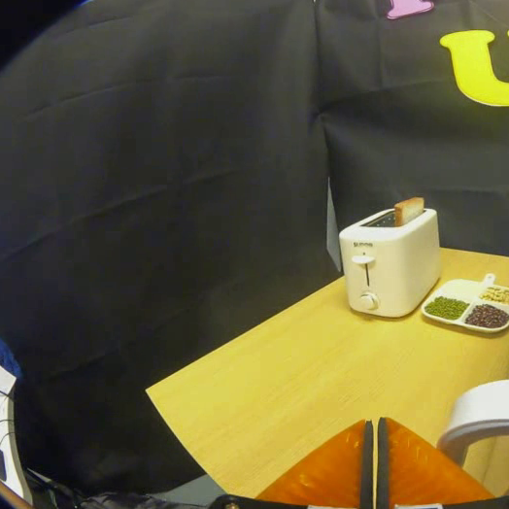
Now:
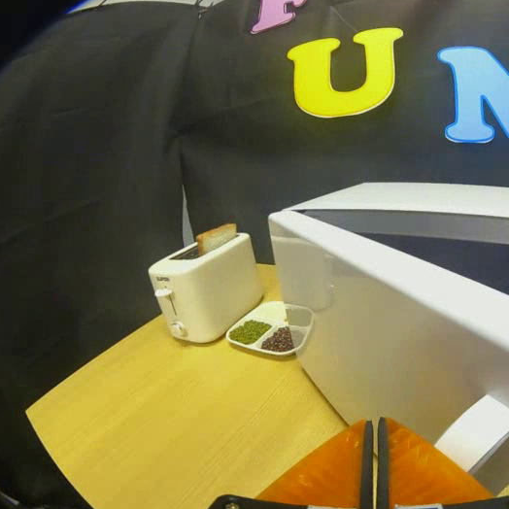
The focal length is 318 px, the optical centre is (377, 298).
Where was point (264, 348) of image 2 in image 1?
[470, 324]
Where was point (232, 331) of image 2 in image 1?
[426, 306]
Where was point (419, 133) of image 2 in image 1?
out of view
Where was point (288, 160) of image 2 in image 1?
[454, 143]
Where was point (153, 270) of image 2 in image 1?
[347, 236]
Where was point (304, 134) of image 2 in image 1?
[468, 121]
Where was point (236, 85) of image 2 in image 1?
[387, 66]
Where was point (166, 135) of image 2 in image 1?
[309, 110]
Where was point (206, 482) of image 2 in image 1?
hidden
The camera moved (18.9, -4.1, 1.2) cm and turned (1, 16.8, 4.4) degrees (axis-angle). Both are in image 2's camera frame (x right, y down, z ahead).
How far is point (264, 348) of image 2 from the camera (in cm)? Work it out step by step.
Match in image 1: (470, 324)
Lens distortion: too large to triangulate
Depth ≈ 49.2 cm
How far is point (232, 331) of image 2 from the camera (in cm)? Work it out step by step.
Match in image 1: (426, 306)
Lens distortion: too large to triangulate
Depth ≈ 53.4 cm
